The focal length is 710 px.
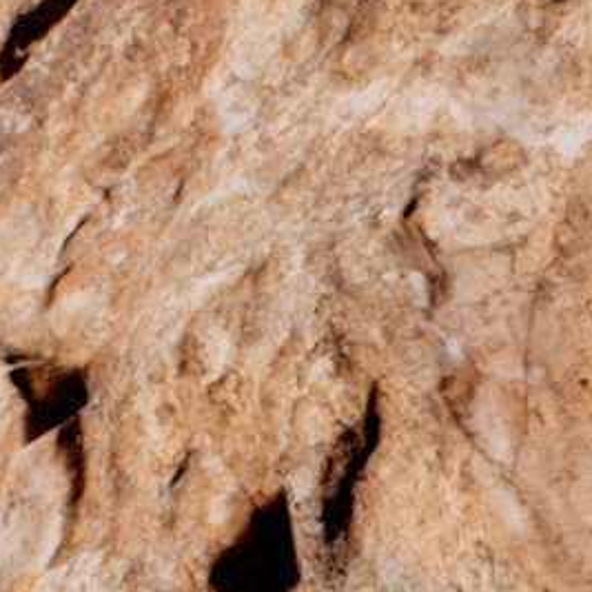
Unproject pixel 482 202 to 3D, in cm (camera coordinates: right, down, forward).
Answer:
(426, -210, 1620)

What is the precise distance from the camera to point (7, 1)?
45.6 metres

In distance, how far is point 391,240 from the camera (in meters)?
16.2

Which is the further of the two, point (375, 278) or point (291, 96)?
point (291, 96)

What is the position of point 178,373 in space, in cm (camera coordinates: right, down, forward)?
(-250, 182, 1671)

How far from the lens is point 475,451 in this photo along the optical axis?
40.6ft

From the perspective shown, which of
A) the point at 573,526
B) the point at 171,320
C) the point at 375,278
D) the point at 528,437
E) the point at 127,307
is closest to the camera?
the point at 573,526

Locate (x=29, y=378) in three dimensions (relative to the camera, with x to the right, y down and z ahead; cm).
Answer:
(-727, 252, 2212)

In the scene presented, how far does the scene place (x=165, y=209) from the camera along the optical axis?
83.7ft

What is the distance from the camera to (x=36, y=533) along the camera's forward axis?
1848 cm

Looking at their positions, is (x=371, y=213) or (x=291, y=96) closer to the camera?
(x=371, y=213)

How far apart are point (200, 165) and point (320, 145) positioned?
5.43m

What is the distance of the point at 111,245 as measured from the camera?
84.8 ft

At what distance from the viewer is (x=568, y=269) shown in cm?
1446

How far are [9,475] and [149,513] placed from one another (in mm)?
6099

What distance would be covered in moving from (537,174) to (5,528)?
15.6 m

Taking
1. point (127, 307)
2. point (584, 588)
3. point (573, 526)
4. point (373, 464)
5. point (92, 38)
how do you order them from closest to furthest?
point (584, 588)
point (573, 526)
point (373, 464)
point (127, 307)
point (92, 38)

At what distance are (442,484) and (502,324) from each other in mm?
3702

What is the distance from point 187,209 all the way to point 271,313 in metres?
9.49

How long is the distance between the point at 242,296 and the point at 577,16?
11.0 meters

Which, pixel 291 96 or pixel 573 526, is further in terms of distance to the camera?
pixel 291 96

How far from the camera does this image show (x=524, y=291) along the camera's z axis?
14424mm

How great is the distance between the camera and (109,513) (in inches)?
681
